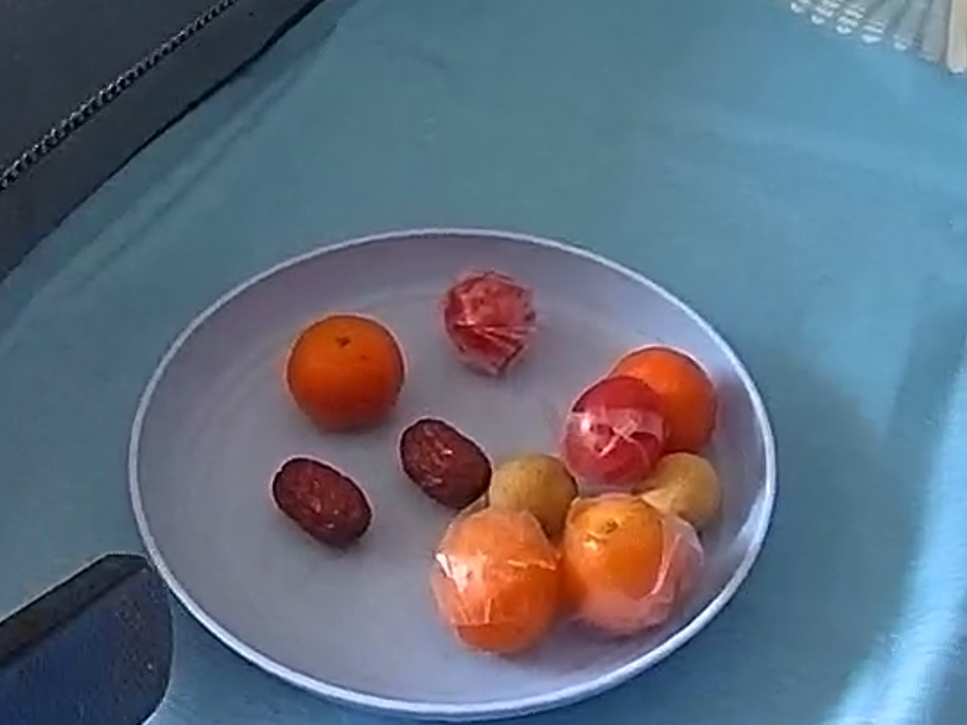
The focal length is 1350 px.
the pale blue plate, width
Roughly is fine. Answer: 20 centimetres or so.
Who is nearer to the camera, the plastic-wrapped red fruit @ (x=485, y=309) or the pale blue plate? Answer: The pale blue plate is nearer the lens.
